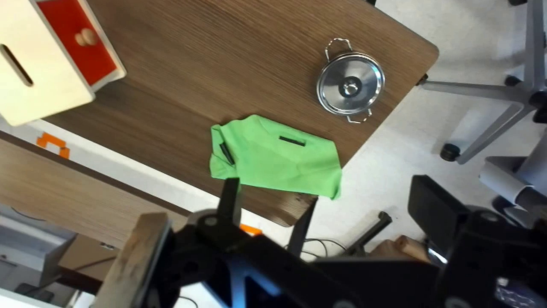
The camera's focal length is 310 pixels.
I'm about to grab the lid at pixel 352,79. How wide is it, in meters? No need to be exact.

0.09 m

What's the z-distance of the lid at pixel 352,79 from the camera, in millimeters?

470 mm

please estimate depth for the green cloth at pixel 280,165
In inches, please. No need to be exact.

23 in

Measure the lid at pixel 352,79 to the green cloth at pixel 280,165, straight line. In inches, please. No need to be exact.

8 in

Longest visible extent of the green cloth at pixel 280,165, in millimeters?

239 mm

